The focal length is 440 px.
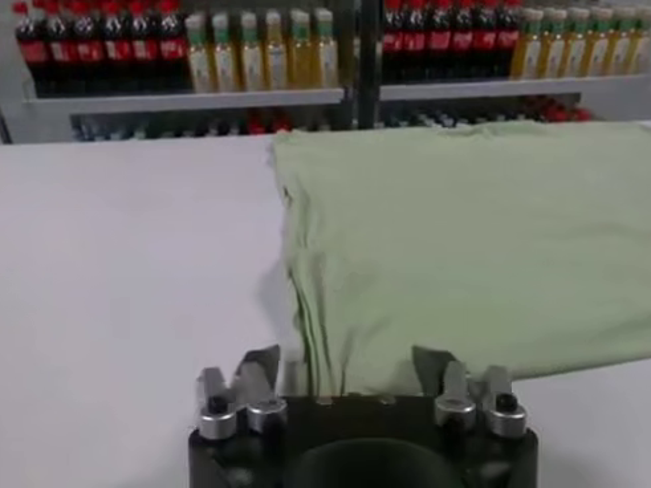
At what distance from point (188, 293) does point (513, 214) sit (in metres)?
0.299

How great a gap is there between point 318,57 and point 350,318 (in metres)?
1.139

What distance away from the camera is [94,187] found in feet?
1.548

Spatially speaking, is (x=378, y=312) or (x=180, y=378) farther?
(x=378, y=312)

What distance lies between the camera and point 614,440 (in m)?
0.212

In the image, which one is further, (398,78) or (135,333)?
(398,78)

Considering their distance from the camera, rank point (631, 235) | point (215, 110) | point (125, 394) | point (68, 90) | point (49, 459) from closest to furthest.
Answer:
1. point (49, 459)
2. point (125, 394)
3. point (631, 235)
4. point (68, 90)
5. point (215, 110)

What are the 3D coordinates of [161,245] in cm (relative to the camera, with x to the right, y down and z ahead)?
(-14.1, 0.2, 37.1)

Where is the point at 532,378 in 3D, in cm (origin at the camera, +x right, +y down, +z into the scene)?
(11.8, 7.6, 24.6)

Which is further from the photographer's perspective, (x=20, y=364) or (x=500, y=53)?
(x=500, y=53)

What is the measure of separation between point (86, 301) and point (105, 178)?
0.756 feet

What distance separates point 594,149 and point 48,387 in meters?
0.617

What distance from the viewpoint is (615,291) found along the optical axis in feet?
1.014

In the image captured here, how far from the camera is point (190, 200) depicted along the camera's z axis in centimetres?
44.4

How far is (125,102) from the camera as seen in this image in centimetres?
120.1

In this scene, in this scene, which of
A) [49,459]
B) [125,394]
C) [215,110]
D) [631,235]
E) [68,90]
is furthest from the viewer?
[215,110]

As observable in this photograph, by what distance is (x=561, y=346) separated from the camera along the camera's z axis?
0.852ft

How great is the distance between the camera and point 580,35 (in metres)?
1.315

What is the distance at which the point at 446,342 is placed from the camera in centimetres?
26.4

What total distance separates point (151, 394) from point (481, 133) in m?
0.532

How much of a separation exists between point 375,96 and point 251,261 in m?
1.001

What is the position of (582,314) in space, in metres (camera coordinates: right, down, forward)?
(0.170, 0.047, 0.285)

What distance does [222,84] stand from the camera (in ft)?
4.100
